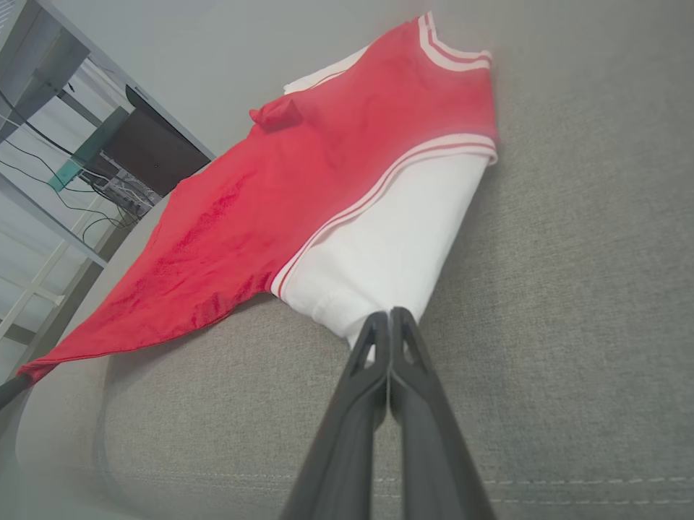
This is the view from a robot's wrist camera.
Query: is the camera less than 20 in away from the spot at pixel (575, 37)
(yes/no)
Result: yes
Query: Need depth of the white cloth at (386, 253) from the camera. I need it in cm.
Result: 16.5 cm
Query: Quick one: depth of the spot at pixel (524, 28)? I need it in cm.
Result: 24.9 cm
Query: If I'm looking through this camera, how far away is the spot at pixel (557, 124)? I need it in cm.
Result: 17.7 cm
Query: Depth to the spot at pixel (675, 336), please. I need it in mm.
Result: 106 mm
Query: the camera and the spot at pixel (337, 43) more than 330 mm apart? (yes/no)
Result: yes
